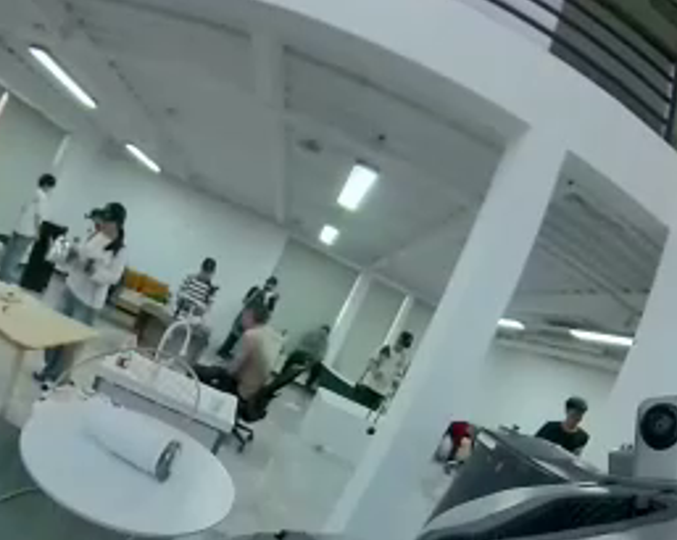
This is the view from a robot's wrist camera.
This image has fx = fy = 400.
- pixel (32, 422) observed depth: 66.3 cm
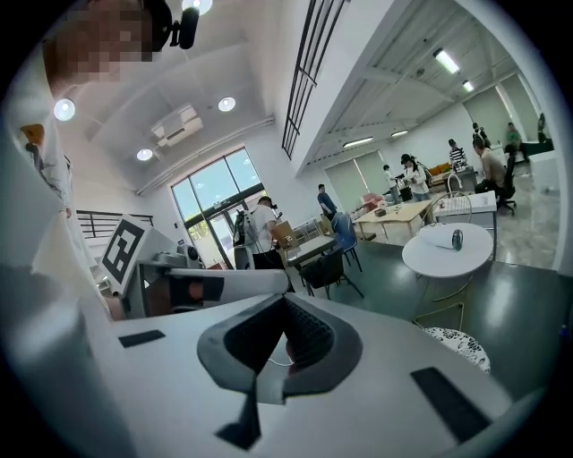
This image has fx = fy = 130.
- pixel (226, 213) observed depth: 458.4 cm
